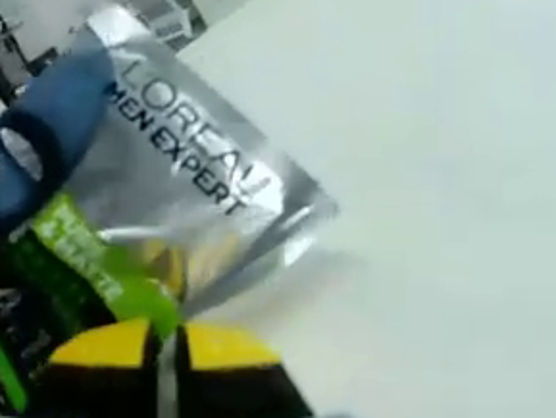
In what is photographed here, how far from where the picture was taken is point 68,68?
11.6 centimetres

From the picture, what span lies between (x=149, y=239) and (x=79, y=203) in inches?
1.03

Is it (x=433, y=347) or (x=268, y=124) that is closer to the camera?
(x=433, y=347)

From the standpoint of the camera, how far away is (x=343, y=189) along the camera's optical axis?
17.7 centimetres

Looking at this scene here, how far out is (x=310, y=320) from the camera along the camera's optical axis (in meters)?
0.131

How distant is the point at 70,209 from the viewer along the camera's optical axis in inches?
4.66

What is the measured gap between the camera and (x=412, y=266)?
0.430ft

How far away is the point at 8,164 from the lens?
0.115 m

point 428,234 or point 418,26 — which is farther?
point 418,26

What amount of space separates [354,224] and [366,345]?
54mm

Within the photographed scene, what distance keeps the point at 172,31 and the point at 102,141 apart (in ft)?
11.089

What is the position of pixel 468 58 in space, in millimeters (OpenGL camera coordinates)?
(120, 82, -214)

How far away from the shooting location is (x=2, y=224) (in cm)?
11.7

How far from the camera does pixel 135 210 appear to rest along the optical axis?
0.127 m

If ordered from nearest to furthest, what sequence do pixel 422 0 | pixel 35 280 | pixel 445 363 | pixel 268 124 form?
pixel 445 363 → pixel 35 280 → pixel 268 124 → pixel 422 0

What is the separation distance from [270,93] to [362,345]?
0.724 feet

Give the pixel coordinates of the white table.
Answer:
(549, 137)

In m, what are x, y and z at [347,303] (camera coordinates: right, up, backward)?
(0.024, -0.031, -0.131)
